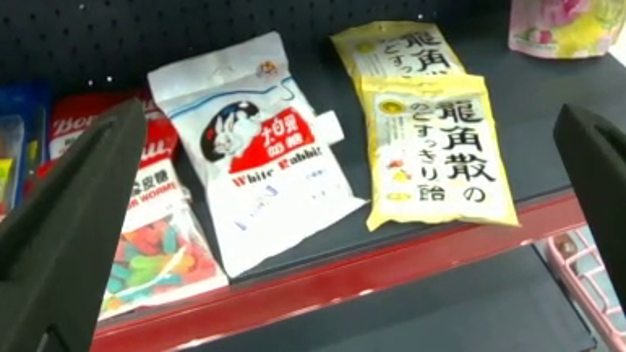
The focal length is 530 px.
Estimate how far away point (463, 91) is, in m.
0.570
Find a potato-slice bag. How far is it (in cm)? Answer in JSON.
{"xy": [388, 47], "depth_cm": 61.9}
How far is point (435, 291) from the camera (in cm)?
84.5
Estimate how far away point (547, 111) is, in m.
0.585
